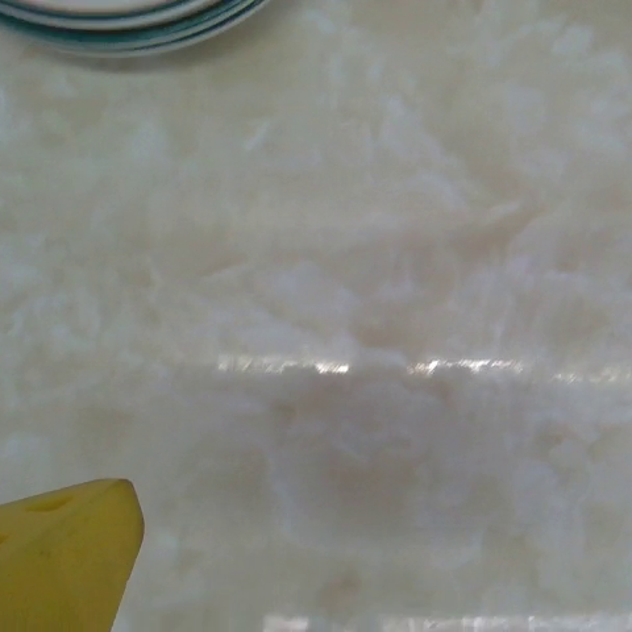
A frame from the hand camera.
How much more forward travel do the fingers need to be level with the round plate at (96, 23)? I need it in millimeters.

About 157 mm, forward only.

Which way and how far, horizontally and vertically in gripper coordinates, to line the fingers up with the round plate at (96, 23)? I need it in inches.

Move 4.6 in left and 3.5 in up.

